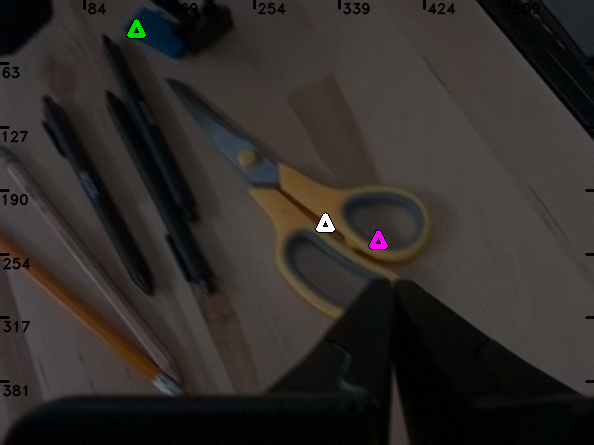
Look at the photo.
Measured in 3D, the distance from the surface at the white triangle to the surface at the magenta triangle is 2.9 centimeters.
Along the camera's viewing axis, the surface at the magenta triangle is 24.5 centimeters out.
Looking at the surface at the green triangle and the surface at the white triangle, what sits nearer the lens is the surface at the white triangle.
